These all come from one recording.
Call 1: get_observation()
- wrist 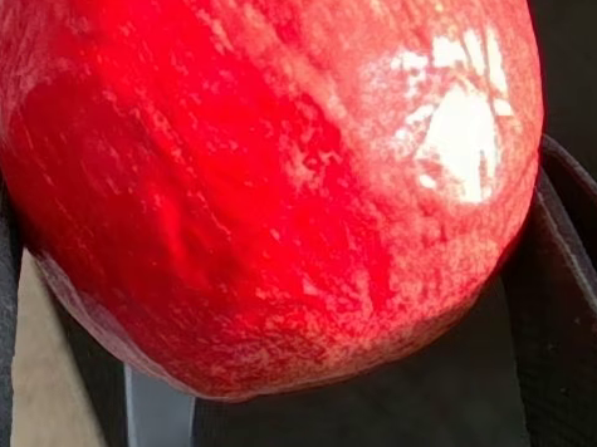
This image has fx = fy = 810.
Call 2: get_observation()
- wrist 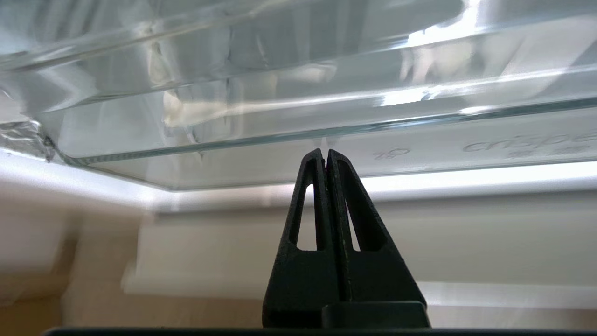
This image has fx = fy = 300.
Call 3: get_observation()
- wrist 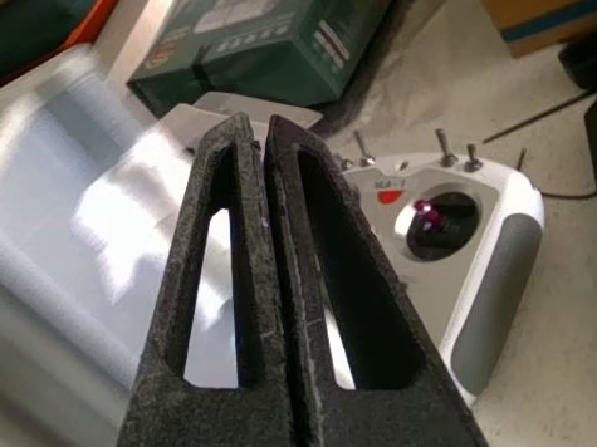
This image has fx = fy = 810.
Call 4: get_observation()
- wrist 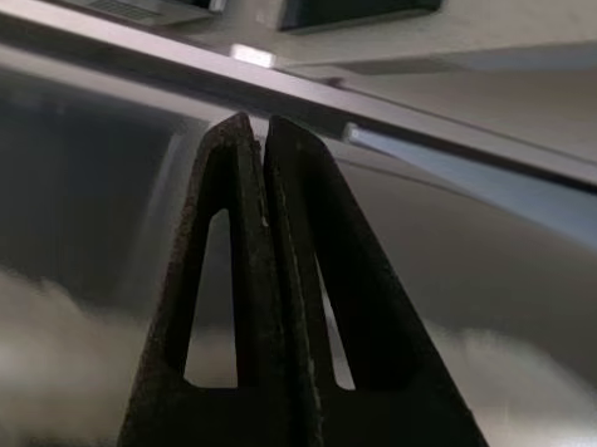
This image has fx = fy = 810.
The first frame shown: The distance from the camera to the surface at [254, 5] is 84 millimetres.
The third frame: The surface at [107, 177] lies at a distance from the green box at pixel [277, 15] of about 624 millimetres.
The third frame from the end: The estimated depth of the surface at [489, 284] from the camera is 197 millimetres.
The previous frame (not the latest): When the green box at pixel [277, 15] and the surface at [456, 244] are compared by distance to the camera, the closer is the surface at [456, 244].
